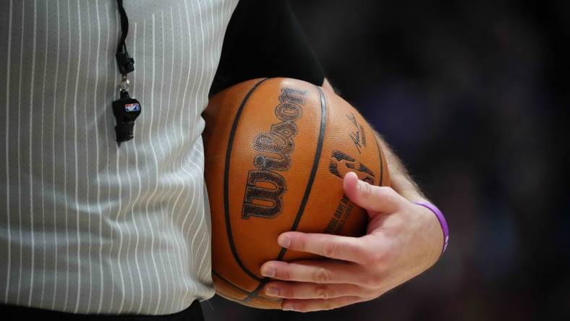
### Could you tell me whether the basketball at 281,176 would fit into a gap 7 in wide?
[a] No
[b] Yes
a

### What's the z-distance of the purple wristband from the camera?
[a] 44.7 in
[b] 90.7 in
a

